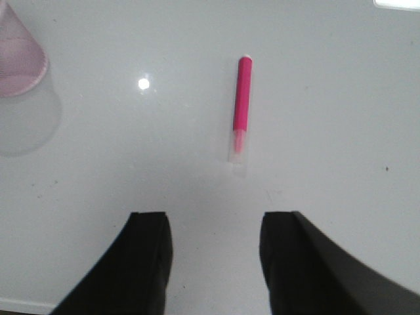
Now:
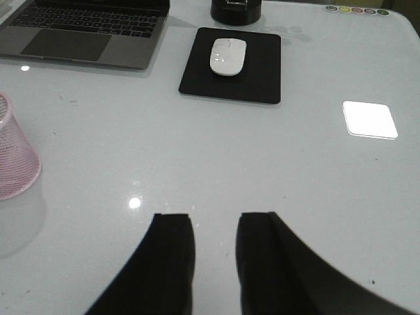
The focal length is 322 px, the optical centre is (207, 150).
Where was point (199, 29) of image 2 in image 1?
out of view
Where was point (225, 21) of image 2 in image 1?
out of view
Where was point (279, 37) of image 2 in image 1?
out of view
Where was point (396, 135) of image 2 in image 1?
out of view
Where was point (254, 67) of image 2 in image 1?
out of view
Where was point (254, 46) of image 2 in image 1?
out of view
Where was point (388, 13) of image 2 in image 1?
out of view
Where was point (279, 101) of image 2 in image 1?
out of view
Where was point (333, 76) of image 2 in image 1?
out of view
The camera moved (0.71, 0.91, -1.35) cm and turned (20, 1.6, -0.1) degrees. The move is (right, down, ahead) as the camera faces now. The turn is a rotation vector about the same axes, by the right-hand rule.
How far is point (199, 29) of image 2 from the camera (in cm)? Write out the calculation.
In image 1: out of view, so can't triangulate
Depth by eye: about 65.0 cm
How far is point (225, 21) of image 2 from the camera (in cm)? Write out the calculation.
In image 1: out of view, so can't triangulate
Depth by eye: about 66.8 cm
